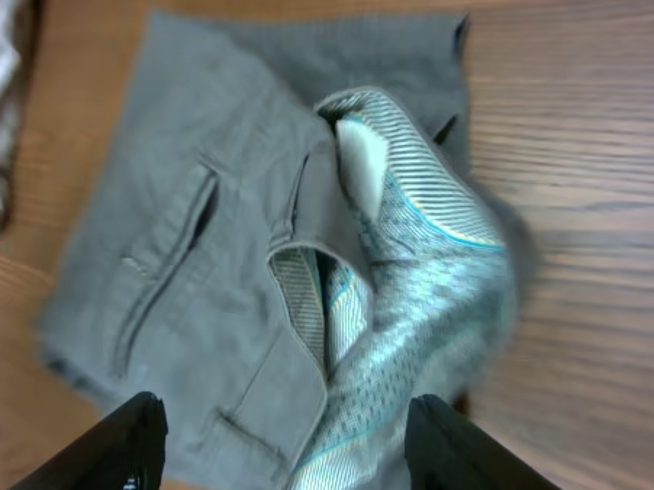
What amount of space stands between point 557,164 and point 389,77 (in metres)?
0.10

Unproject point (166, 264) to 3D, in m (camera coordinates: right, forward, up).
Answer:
(-0.080, 0.228, -0.010)

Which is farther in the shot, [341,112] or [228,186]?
[228,186]

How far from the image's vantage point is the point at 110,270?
0.24m

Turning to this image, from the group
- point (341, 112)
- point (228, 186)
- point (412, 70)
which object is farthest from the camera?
point (412, 70)

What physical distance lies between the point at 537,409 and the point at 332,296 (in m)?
0.12

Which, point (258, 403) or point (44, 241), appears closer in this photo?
point (258, 403)

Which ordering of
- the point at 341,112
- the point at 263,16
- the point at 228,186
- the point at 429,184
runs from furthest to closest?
the point at 263,16 → the point at 228,186 → the point at 341,112 → the point at 429,184

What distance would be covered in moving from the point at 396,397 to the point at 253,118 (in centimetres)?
14.0

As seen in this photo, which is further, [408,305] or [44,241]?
[44,241]

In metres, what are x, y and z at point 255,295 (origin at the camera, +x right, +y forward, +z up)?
(-0.034, 0.221, -0.024)

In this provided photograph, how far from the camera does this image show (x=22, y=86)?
42.0cm

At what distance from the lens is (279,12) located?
30.9cm

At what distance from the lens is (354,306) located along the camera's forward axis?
205mm

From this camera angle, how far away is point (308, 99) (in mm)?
287

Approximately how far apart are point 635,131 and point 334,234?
6.09 inches

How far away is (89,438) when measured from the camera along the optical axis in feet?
0.22

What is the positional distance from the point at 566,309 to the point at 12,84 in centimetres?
47.7

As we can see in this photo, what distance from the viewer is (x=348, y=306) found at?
0.678 ft

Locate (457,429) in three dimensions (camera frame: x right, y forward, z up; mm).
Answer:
(20, 76, -29)

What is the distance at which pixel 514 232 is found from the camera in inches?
9.59

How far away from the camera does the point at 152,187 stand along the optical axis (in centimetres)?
23.8

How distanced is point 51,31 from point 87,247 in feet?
0.93
